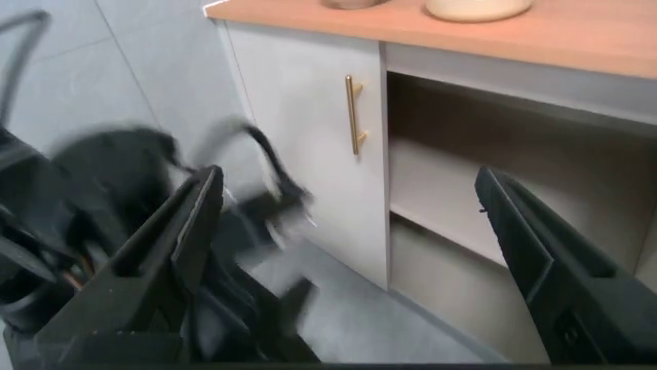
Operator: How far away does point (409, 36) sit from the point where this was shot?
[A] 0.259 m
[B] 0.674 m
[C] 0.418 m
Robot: C
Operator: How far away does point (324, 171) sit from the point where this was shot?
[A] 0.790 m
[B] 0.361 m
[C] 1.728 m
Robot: A
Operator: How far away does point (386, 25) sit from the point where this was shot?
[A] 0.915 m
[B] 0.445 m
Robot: B
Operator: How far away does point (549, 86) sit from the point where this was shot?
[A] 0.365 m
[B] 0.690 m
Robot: A
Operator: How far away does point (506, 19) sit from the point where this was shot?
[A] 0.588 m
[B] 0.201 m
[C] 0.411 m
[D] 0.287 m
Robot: C
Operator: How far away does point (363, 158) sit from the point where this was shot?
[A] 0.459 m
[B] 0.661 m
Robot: B
